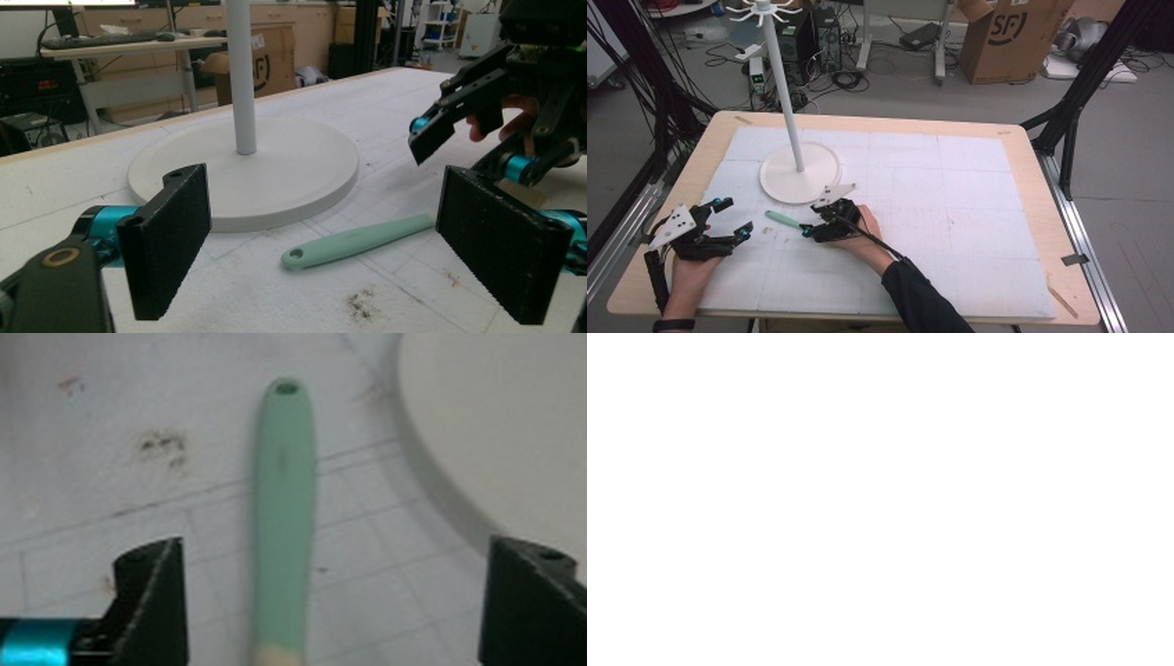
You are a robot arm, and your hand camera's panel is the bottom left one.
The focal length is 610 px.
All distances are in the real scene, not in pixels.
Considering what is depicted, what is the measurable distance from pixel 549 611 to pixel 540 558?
0.011 metres

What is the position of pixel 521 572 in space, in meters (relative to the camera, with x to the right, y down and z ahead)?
(0.033, 0.011, 0.087)

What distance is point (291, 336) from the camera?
9.36 inches

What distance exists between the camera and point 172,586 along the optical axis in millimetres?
95

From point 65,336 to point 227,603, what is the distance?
14.6 centimetres

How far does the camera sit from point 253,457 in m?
0.189

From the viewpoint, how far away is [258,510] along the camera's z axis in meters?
0.168

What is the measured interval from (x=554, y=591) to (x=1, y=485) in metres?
0.160

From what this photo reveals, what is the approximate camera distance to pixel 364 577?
0.155 metres

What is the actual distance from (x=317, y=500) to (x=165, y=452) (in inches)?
2.03

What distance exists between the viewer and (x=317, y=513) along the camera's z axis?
172mm

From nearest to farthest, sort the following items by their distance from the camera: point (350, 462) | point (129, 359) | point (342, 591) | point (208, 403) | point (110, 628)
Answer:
point (110, 628), point (342, 591), point (350, 462), point (208, 403), point (129, 359)

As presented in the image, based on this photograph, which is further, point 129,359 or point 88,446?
point 129,359

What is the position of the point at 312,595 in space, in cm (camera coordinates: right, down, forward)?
(0.4, 2.4, 15.2)

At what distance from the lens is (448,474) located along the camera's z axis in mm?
168

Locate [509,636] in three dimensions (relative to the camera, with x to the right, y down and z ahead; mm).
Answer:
(32, 21, 90)

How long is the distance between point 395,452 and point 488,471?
0.032 m

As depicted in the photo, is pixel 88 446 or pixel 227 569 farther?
pixel 88 446

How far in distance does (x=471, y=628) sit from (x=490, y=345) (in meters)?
0.107

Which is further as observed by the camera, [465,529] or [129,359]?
[129,359]

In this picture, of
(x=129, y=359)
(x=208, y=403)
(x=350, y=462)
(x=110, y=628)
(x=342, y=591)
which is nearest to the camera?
(x=110, y=628)

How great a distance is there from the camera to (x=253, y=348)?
233 mm

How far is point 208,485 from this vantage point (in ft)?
0.592
